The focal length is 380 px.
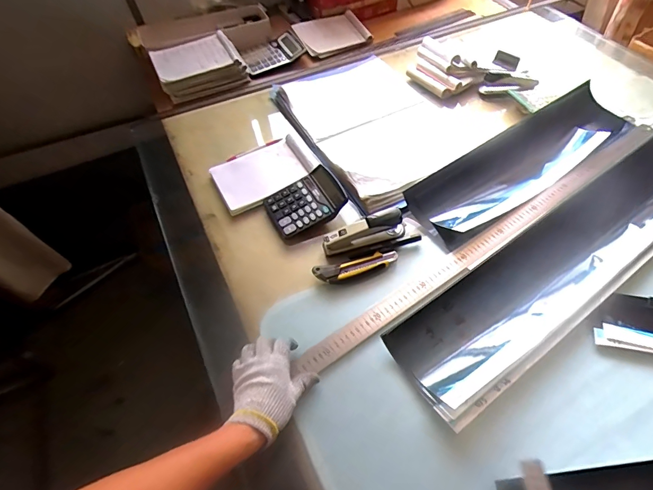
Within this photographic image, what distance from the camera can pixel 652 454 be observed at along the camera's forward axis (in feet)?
1.551

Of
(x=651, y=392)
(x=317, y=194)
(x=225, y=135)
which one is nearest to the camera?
(x=651, y=392)

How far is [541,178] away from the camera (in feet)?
2.460

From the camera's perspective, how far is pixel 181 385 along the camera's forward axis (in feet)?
4.583

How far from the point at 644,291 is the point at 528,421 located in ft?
1.043

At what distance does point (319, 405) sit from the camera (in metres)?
0.535

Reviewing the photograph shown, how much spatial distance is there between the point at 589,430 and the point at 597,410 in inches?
1.31

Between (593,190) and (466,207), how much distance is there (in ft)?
0.881

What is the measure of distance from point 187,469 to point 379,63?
3.374 ft

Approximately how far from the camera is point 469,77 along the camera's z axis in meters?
0.942

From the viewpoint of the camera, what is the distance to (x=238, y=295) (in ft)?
2.284

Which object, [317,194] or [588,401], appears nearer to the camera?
[588,401]

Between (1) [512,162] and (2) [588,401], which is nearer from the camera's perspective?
(2) [588,401]

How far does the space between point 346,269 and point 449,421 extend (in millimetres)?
284

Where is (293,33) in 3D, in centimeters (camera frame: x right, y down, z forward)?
(-9.7, -66.0, 119.5)

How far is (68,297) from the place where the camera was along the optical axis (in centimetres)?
137.8

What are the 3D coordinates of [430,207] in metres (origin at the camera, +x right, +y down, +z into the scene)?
(0.207, -0.075, 0.728)

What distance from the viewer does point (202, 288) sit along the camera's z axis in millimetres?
1216

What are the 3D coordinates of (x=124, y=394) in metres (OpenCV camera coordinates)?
(-0.657, 0.493, 1.329)

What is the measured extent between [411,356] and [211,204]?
1.574 ft

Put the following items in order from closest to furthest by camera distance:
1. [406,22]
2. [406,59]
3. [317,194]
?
1. [317,194]
2. [406,59]
3. [406,22]

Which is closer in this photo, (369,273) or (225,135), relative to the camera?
(369,273)

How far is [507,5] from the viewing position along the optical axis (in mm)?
1242
